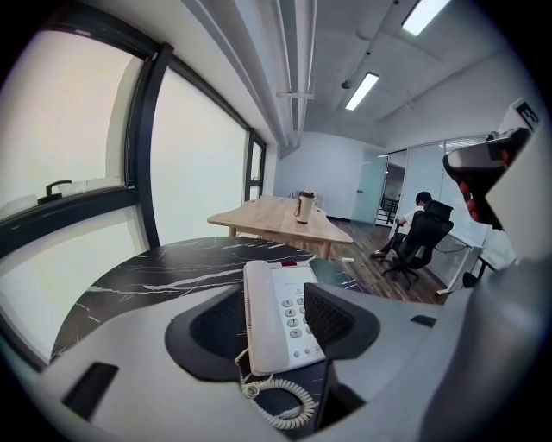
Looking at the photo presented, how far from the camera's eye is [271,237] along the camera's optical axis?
0.634 metres

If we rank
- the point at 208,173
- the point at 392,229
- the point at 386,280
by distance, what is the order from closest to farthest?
the point at 208,173 → the point at 386,280 → the point at 392,229

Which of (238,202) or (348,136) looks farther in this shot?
(348,136)

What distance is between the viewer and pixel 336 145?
122.61 inches

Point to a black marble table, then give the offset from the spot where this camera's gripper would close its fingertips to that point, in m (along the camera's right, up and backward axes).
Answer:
(172, 268), offset (-0.306, -0.083, -0.201)

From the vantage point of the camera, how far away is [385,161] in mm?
2933

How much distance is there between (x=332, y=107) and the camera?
106.27 inches

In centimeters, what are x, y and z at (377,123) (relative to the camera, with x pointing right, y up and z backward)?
(301.8, 288.6, -268.1)

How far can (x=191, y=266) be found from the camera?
1.110 ft

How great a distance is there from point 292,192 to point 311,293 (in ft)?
12.005

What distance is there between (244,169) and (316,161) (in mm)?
2307

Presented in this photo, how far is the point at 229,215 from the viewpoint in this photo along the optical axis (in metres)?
0.765

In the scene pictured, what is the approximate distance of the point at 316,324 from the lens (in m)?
0.073

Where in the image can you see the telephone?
(280, 319)

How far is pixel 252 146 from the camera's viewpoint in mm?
1914

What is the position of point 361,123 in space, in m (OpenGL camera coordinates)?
(2.498, 2.812, -2.787)

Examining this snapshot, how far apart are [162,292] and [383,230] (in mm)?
4676

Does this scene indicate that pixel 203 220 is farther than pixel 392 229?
No

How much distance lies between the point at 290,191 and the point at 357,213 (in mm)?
2110
